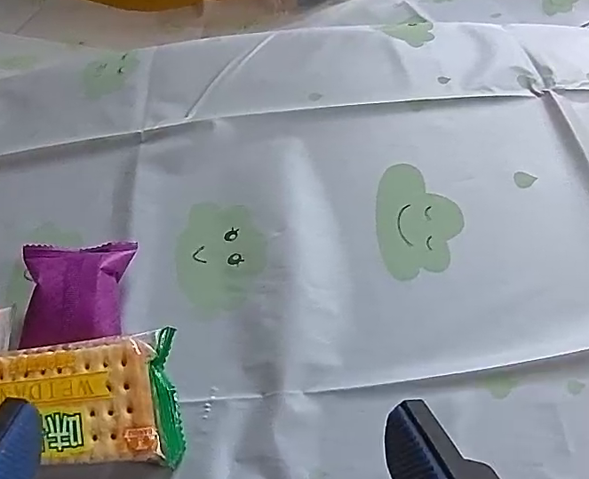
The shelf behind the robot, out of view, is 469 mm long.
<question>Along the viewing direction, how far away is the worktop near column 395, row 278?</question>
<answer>248 millimeters.</answer>
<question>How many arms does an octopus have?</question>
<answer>Eight</answer>
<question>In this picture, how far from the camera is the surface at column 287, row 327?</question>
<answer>237 millimeters.</answer>
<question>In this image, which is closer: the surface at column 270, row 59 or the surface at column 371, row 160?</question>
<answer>The surface at column 371, row 160.</answer>
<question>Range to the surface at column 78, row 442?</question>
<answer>191 millimeters.</answer>
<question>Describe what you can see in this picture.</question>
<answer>A pack of crackers and a shiny purple packet sit on a creased white cloth printed with smiling green clouds, with your two gripper fingers at the bottom edge.</answer>
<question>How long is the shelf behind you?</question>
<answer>469 mm</answer>
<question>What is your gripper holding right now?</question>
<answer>Nothing, it's empty.</answer>
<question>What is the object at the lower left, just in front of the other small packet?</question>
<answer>It is a pack of crackers in a clear wrapper with green and yellow printing.</answer>
